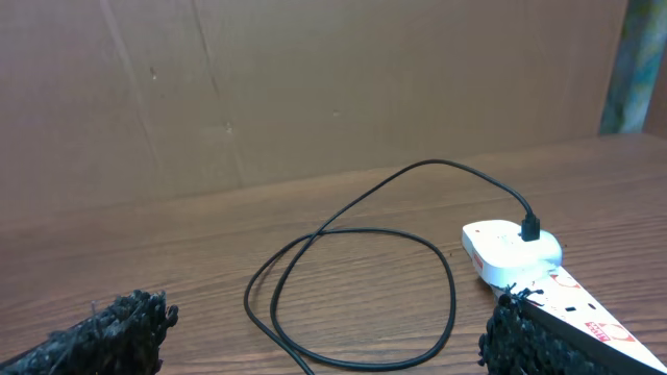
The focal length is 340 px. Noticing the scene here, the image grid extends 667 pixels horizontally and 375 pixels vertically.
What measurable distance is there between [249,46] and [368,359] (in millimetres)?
487

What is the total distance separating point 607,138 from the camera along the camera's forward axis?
1.956ft

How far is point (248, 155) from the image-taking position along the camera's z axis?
0.625 metres

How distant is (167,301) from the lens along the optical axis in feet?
1.272

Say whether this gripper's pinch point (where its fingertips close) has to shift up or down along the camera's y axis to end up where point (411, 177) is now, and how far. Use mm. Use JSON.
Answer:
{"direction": "up", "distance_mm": 49}

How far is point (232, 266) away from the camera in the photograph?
43.0 centimetres

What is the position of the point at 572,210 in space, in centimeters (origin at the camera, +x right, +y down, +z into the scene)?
(30.5, 3.1, 42.3)

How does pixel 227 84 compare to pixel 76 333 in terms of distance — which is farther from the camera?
pixel 227 84

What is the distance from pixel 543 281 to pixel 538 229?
0.149 ft

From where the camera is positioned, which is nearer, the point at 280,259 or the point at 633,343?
the point at 633,343

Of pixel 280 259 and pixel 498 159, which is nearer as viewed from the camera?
pixel 280 259

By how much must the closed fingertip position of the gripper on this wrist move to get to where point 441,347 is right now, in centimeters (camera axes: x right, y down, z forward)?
(9.3, 10.1, 18.8)

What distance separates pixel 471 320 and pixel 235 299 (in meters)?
0.244

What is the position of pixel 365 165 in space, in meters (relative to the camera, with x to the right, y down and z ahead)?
(0.065, -0.039, 0.634)

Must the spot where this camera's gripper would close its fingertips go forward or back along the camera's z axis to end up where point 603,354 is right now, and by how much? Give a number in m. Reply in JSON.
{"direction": "back", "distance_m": 0.034}

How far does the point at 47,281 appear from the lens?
0.464 meters

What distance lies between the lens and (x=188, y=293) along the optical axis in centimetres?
39.6

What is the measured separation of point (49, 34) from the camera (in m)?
0.537

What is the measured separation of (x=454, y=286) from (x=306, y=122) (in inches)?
14.82

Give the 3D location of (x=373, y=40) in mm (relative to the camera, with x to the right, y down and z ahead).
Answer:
(69, -236, 544)

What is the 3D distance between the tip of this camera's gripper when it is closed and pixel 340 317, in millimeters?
253

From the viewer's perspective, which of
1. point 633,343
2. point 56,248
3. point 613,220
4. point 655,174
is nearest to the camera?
point 633,343

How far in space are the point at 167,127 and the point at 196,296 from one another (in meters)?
0.343

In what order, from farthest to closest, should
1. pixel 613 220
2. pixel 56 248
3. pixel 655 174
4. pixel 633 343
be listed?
pixel 56 248
pixel 655 174
pixel 613 220
pixel 633 343

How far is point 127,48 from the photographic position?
0.547m

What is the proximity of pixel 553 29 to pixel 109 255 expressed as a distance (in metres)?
0.771

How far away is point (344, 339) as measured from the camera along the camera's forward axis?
1.007 ft
